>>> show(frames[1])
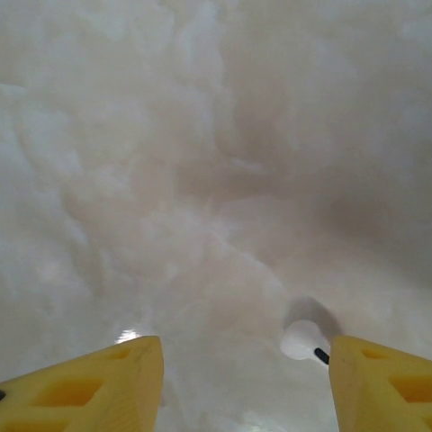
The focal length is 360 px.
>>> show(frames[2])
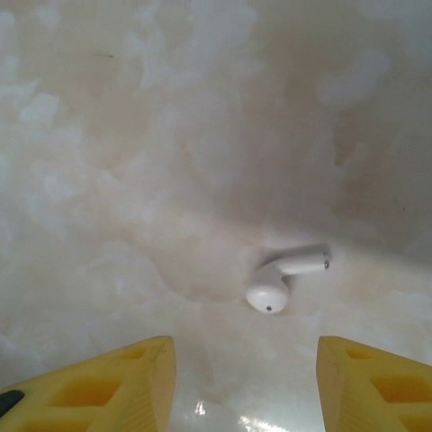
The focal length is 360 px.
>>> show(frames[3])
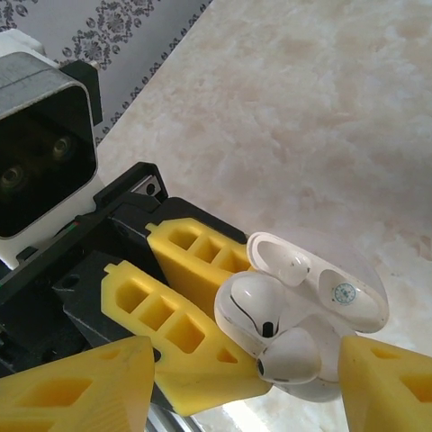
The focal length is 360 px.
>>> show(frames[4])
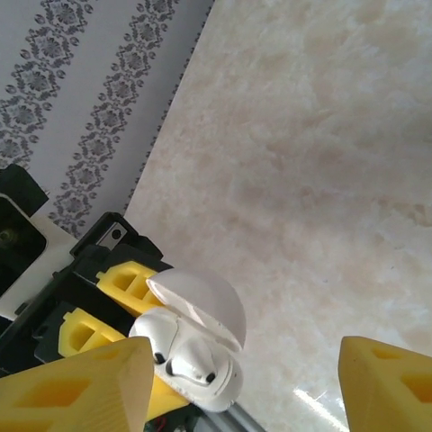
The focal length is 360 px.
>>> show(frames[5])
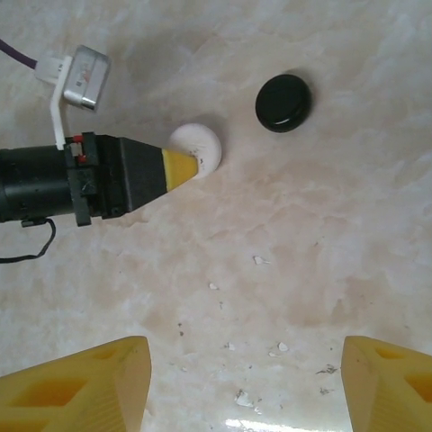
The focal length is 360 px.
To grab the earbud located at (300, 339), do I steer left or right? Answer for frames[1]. Right
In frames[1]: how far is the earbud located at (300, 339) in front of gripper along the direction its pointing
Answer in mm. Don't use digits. Thirty-eight millimetres
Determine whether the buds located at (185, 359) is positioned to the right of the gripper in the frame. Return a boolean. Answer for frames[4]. False
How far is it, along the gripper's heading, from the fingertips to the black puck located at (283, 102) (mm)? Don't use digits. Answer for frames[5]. Two hundred thirty-six millimetres
